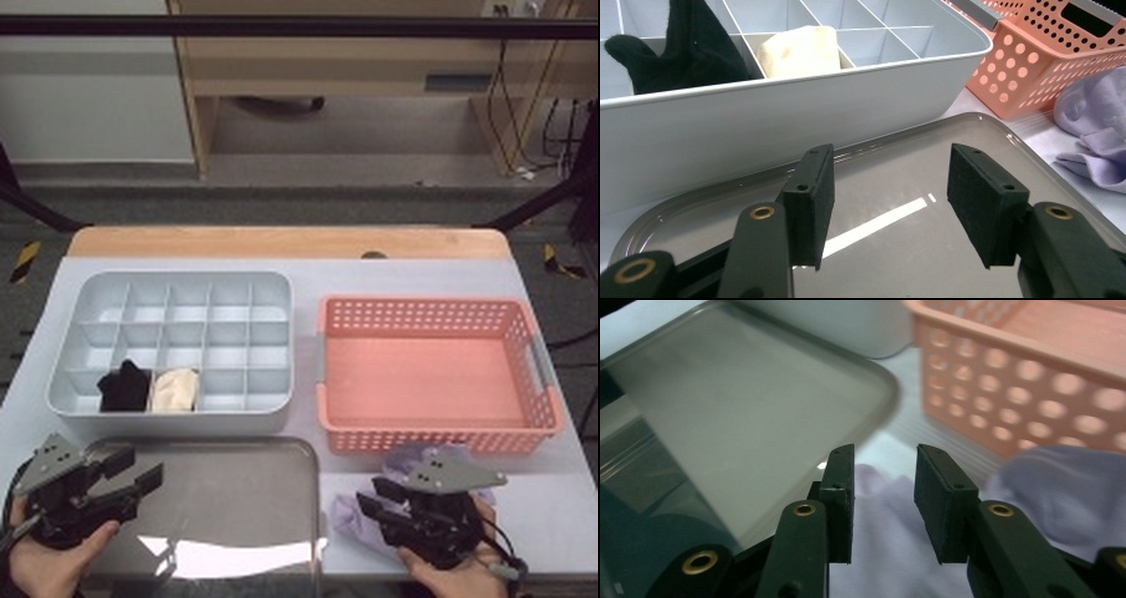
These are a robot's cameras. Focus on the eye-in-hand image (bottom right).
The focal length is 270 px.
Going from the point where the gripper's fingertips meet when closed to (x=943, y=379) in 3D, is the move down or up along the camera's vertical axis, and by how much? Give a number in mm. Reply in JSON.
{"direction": "up", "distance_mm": 46}

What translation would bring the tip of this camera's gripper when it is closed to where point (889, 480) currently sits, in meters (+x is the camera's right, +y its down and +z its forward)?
(0.009, 0.014, 0.059)

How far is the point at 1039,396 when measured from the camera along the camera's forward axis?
11.9 cm

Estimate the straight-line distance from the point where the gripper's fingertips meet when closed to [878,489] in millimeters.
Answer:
57

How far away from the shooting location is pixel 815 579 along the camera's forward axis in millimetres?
48

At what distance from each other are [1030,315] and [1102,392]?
0.18 metres

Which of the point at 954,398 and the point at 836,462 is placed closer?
the point at 836,462

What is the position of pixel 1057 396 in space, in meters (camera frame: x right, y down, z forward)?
(0.083, -0.022, 0.113)

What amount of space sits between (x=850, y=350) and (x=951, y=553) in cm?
21.1

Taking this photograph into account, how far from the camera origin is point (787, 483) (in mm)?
180

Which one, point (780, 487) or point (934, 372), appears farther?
point (780, 487)

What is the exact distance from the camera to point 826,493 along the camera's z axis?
2.94 inches

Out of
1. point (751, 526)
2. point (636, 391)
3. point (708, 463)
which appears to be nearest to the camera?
point (751, 526)

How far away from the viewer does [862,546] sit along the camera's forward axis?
0.15 m

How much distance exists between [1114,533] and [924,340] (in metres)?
0.12

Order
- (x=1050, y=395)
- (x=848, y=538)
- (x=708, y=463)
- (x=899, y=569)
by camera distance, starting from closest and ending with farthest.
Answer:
(x=848, y=538), (x=1050, y=395), (x=899, y=569), (x=708, y=463)

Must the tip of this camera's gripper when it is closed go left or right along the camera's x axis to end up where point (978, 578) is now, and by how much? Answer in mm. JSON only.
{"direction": "right", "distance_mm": 20}

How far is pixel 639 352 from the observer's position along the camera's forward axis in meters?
0.31

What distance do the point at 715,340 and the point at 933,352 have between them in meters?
0.26

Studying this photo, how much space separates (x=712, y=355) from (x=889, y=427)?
216 mm

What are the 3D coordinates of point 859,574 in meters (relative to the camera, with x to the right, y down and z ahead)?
(-0.001, 0.067, 0.142)

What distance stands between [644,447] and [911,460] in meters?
0.21

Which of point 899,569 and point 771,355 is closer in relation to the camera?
point 899,569

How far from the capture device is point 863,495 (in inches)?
6.44

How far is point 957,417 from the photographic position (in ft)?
0.56

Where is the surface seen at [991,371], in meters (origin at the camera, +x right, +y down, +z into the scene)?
(0.062, -0.037, 0.128)

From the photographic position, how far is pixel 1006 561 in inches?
2.09
